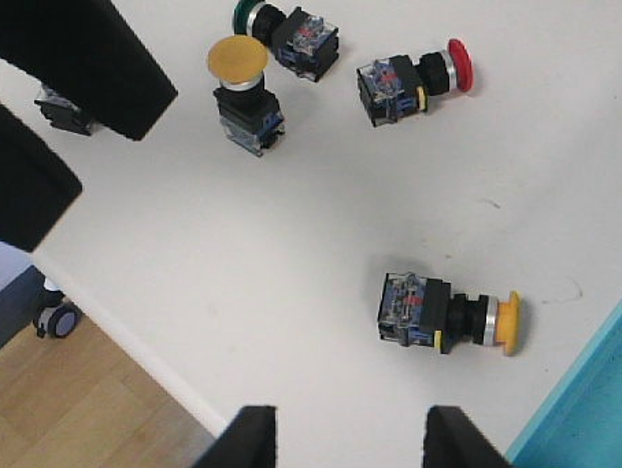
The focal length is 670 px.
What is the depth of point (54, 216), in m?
0.149
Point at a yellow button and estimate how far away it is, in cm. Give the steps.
Location: (239, 56)
Edge pixels: (207, 59), (267, 59)
Size in the image = 267 - 207 = 60 px
True size: about 3.8 cm
Distance from the camera = focal length * true size / size in the image = 670 * 3.8 / 60 = 42.4 cm
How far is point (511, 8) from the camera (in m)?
0.542
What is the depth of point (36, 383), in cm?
118.2
